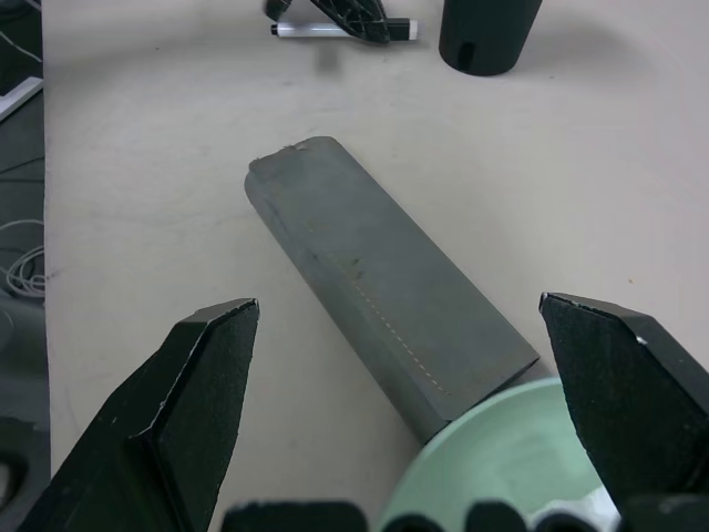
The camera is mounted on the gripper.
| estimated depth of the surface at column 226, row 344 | 7 centimetres |
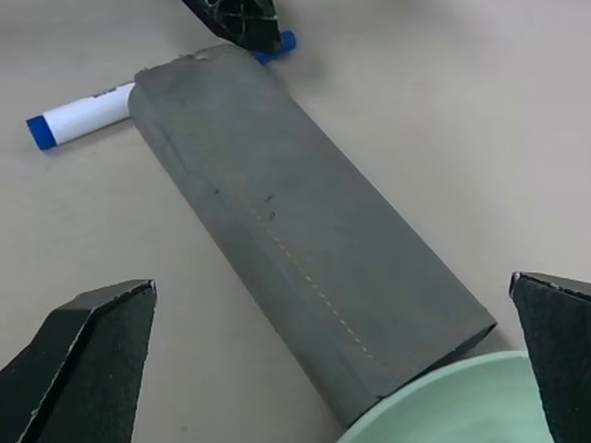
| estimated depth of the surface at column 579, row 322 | 8 centimetres |
